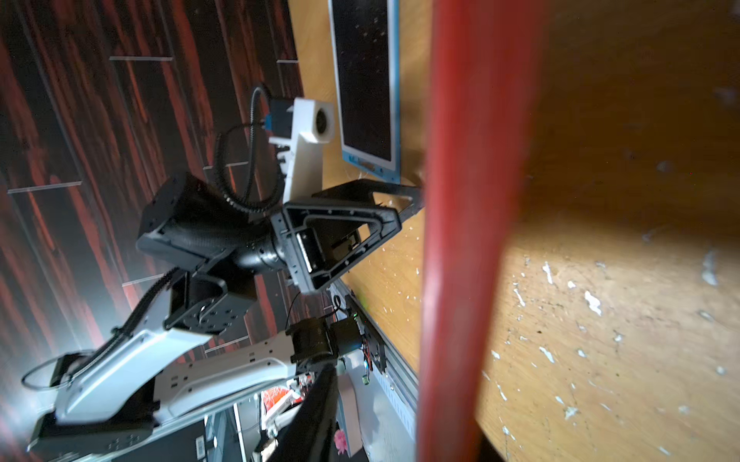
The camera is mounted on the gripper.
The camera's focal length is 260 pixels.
Find the distance between the surface at (177, 234) and the camera. Use cm.
20.5 centimeters
Please report the distance between the lens and the surface at (375, 395). Use cm.
52.1 centimeters
How far away from the viewer does the surface at (609, 213) sit in cm?
11.3 centimeters
Is it the case that the surface at (369, 154) lies farther from the camera than the surface at (384, 416)?
nope
Work out how far the surface at (116, 293) is from the camera's viewpoint. Use cm.
59.1 centimeters
Let me check the distance from the surface at (116, 293) to the surface at (375, 395). Use cm.
62.2 centimeters
